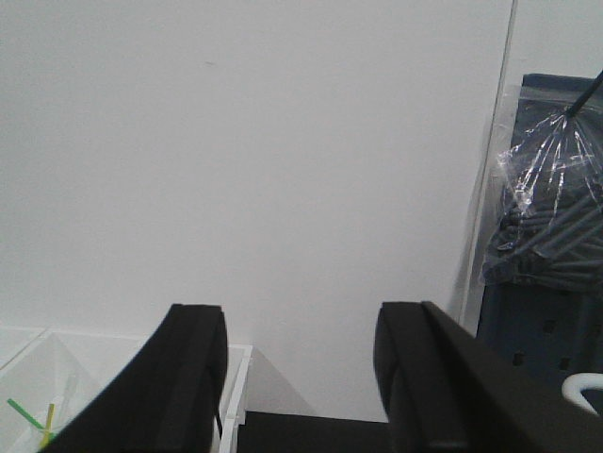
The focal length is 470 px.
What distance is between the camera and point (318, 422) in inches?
29.09

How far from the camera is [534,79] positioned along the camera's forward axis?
623mm

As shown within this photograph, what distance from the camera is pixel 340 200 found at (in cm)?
68.0

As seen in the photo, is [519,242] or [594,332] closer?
[519,242]

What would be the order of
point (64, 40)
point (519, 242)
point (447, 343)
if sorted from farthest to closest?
point (64, 40) → point (519, 242) → point (447, 343)

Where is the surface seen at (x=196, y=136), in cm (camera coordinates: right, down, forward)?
(-14.6, -10.8, 66.4)

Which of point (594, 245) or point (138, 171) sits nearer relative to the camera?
point (594, 245)

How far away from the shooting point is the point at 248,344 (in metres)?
0.73

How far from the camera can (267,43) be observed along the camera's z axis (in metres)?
0.64

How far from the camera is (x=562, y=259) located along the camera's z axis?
0.59 m

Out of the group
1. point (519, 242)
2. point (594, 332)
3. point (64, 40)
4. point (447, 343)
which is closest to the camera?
point (447, 343)

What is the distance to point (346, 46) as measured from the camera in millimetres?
635

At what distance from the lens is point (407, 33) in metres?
0.63

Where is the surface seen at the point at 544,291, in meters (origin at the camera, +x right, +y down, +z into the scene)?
(0.351, 0.112, 0.672)

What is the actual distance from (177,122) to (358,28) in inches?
11.03

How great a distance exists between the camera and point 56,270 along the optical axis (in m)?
0.71

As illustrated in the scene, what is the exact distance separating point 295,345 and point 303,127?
0.34 metres

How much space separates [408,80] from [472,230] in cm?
23.7

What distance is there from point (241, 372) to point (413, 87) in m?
0.46

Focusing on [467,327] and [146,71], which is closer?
[146,71]

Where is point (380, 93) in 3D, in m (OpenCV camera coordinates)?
(0.113, -0.165, 0.648)

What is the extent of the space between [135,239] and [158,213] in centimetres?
5.4

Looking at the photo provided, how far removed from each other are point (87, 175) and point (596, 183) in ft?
2.27
